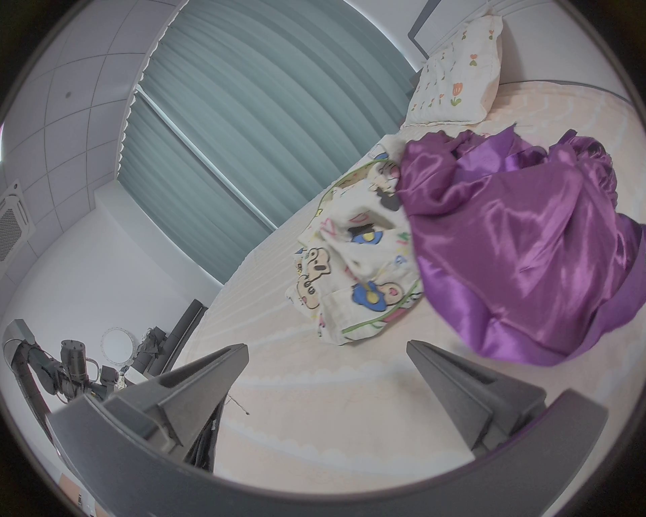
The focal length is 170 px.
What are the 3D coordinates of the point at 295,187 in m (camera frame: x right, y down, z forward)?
(-0.242, -0.629, 1.471)

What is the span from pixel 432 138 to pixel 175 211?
2655mm

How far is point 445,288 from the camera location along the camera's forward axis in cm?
9.5

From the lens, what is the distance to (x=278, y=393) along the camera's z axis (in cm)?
18.4

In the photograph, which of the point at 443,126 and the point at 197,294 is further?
the point at 197,294

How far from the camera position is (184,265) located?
216.9 cm

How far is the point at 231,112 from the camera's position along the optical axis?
1086 millimetres

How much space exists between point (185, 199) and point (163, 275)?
116.3cm

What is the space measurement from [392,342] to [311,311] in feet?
0.355

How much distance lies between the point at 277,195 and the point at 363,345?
5.259 feet

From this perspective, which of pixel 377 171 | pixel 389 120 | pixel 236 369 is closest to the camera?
pixel 236 369

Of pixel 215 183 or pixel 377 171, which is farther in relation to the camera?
pixel 215 183

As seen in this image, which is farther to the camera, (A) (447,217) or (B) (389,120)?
(B) (389,120)

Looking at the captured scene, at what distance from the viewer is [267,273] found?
0.614 meters

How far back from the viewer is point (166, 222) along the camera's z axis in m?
1.935

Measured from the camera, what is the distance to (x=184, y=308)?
2029 millimetres

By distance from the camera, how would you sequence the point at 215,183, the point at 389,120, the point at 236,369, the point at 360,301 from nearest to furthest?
the point at 236,369 < the point at 360,301 < the point at 389,120 < the point at 215,183

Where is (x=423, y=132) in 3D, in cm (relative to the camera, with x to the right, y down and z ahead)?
(38.3, -47.9, 51.4)

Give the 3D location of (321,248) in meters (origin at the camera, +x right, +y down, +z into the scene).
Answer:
(-0.001, -0.011, 0.181)

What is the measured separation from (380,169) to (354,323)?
180mm

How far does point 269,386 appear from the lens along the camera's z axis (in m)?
0.203

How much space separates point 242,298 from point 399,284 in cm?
64.5

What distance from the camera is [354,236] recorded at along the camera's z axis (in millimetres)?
180
